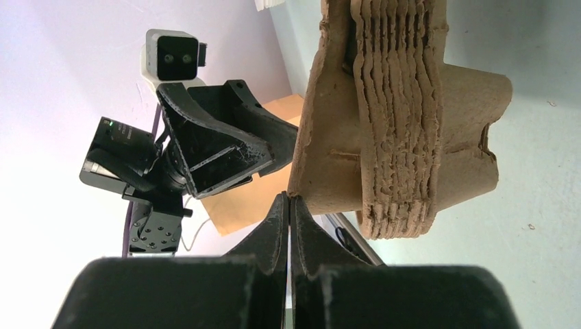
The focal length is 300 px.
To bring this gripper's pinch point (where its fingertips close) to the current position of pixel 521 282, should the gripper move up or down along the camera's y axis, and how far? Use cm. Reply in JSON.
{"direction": "down", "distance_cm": 7.2}

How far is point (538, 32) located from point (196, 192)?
0.239 m

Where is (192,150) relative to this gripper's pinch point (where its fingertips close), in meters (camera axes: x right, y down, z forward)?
(-0.080, -0.028, 0.090)

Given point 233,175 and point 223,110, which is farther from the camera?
point 223,110

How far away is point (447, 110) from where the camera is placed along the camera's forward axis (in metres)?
0.131

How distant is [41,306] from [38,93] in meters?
0.572

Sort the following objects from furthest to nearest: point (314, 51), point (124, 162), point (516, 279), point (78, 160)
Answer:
point (78, 160), point (314, 51), point (124, 162), point (516, 279)

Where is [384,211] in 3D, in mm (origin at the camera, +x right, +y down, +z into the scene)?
(42, 22, 136)

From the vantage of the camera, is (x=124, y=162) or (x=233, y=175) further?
(x=124, y=162)

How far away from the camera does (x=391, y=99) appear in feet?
0.394

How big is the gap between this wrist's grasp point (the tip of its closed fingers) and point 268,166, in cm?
12.5

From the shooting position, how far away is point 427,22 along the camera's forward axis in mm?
114

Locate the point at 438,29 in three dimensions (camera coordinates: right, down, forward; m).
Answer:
(0.058, -0.054, 0.117)

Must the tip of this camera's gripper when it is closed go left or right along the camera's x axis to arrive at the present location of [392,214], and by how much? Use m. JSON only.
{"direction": "right", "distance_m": 0.048}

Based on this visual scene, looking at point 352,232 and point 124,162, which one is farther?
point 352,232

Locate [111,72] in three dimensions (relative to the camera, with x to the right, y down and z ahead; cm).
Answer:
(-39.1, -19.7, 63.0)

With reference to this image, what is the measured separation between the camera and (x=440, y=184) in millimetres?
140

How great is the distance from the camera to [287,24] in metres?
0.558

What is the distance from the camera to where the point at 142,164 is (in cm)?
29.8

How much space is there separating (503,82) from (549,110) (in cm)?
4.5

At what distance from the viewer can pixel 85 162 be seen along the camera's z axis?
0.281 m

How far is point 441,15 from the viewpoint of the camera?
116 mm

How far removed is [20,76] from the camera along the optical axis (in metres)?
0.587

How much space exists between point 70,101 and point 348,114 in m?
0.714

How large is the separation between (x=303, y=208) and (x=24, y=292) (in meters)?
0.991

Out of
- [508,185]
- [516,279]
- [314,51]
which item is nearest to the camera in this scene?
[508,185]

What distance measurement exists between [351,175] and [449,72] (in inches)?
2.54
